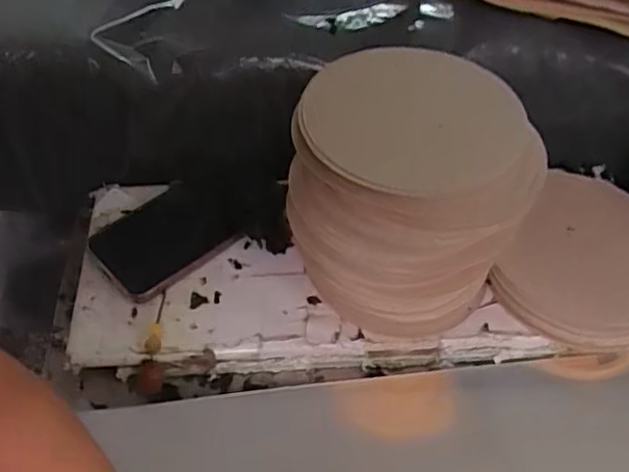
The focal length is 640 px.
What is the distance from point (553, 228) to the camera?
19.11 inches

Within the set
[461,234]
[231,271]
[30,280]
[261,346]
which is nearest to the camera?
[461,234]

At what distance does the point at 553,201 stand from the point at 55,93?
0.406 metres

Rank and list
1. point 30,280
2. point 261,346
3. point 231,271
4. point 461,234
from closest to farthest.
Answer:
point 461,234 < point 261,346 < point 231,271 < point 30,280

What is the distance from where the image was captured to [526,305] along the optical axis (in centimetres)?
45.9

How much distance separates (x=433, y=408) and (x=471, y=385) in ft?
0.106

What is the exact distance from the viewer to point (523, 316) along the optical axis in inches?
18.33

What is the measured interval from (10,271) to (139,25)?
0.299 meters

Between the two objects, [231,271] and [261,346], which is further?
[231,271]

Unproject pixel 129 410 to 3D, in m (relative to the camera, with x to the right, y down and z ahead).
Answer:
(-0.127, 0.119, 0.434)

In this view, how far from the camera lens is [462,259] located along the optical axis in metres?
0.410

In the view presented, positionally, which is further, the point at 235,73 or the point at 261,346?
the point at 235,73

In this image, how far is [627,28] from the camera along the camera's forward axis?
0.525 meters

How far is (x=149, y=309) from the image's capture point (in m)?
0.467

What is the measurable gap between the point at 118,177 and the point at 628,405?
1.460 feet

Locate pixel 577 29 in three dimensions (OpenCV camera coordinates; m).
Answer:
(0.212, -0.167, 0.526)

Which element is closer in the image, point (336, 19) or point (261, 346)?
point (261, 346)

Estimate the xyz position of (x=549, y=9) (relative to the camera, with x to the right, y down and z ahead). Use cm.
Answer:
(18.6, -18.0, 51.6)

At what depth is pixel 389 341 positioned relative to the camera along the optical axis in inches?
18.08

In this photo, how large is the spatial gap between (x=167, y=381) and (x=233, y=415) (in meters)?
0.056

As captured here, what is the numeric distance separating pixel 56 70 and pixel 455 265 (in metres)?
0.349

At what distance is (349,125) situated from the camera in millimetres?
496

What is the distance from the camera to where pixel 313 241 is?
0.429 m
